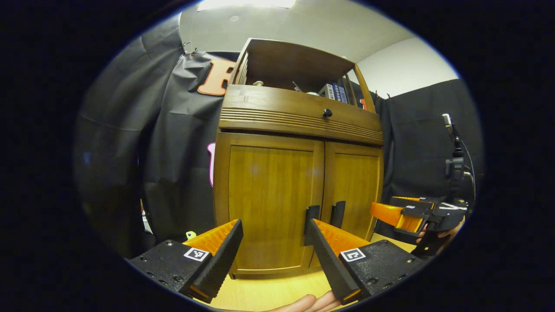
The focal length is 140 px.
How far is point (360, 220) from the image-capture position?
35.2 centimetres

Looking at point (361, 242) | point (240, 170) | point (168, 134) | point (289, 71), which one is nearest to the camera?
point (361, 242)

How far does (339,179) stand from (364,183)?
108mm

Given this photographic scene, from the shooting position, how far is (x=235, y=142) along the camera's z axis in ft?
0.965

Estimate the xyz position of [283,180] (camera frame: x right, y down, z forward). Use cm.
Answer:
(1.6, 5.9, 31.2)

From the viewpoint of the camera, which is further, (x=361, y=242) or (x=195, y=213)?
(x=195, y=213)

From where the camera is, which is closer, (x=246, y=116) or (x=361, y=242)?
(x=361, y=242)

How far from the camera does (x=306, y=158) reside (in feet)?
1.082

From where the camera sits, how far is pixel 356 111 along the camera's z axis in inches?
15.00

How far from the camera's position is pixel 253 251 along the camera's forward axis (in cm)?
27.9

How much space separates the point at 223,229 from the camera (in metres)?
0.118

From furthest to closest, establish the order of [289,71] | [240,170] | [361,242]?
[289,71] → [240,170] → [361,242]

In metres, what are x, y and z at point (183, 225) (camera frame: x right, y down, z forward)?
(-0.501, 0.412, 0.529)

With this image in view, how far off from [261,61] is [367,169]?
2.416ft

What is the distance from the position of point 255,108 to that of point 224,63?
0.693 metres

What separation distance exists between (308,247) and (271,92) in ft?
1.642

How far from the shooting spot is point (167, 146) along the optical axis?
487 millimetres

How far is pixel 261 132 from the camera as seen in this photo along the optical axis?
31.6 centimetres

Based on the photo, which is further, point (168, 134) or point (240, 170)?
point (168, 134)

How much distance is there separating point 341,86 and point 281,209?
30.46 inches

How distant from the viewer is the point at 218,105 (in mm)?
655

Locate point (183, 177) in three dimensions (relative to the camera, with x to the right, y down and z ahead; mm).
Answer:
(-452, 109, 556)

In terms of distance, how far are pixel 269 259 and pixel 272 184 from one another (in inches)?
9.89
